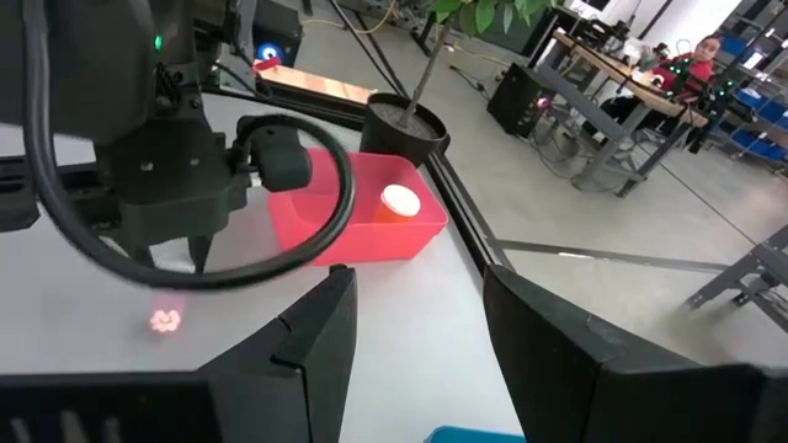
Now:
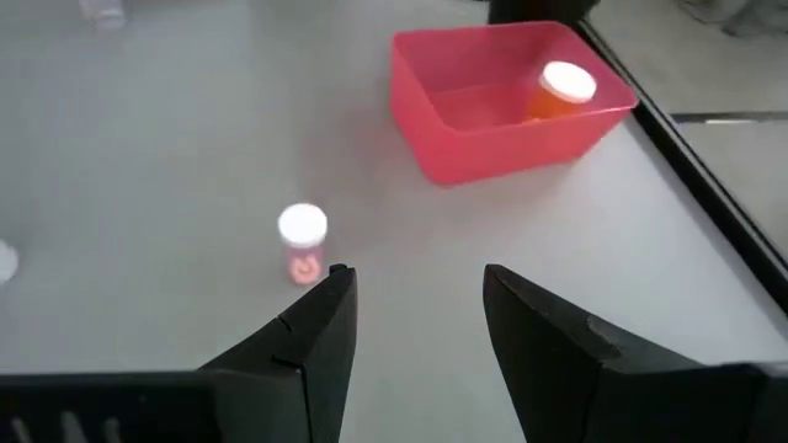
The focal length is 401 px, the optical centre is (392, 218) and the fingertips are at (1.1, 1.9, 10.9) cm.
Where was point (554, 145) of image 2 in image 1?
[388, 244]
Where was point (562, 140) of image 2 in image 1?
[392, 241]
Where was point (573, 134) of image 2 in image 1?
[400, 238]
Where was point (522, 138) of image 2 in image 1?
[359, 234]
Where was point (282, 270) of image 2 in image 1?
[143, 322]
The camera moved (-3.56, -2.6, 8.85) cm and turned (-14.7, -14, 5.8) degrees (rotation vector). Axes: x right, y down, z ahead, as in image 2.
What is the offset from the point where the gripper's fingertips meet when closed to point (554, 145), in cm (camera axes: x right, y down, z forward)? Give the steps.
In image 1: (388, 244)
Lens distortion: small
Corrected for the turn = (388, 244) rotated by (14.7, 14, -5.8) degrees = (486, 134)
Disparity in x = 486 − 554 = -68 px
Pixels from centre = 486 − 392 = 94 px
Depth = (focal length × move right − pixels from centre × move ahead) ÷ disparity = (401 × (-3.56) − 94 × 8.85) ÷ (-68) = (-1427.56 − 831.9) ÷ (-68) = -2259.46 ÷ (-68) = 33.2 cm
Right of the camera = (x − centre x) × depth ÷ focal length = (554 − 392) × 33.2 ÷ 401 = 13.4 cm
Down from the camera = (y − centre y) × depth ÷ focal length = (145 − 218) × 33.2 ÷ 401 = -6.0 cm
From the fingertips = (right, down, depth) − fingertips = (13.4, -6.0, 33.2) − (1.1, 1.9, 10.9) = (12.3, -7.9, 22.3) cm
Between the fingers? no
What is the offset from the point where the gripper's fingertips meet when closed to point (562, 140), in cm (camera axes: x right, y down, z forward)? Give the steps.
In image 1: (392, 241)
Lens distortion: small
Corrected for the turn = (392, 241) rotated by (14.7, 14, -5.8) degrees = (490, 130)
Disparity in x = 490 − 562 = -72 px
Pixels from centre = 490 − 392 = 98 px
Depth = (focal length × move right − pixels from centre × move ahead) ÷ disparity = (401 × (-3.56) − 98 × 8.85) ÷ (-72) = (-1427.56 − 867.3) ÷ (-72) = -2294.86 ÷ (-72) = 31.9 cm
Right of the camera = (x − centre x) × depth ÷ focal length = (562 − 392) × 31.9 ÷ 401 = 13.5 cm
Down from the camera = (y − centre y) × depth ÷ focal length = (140 − 218) × 31.9 ÷ 401 = -6.2 cm
From the fingertips = (right, down, depth) − fingertips = (13.5, -6.2, 31.9) − (1.1, 1.9, 10.9) = (12.4, -8.1, 21.0) cm
Between the fingers? no
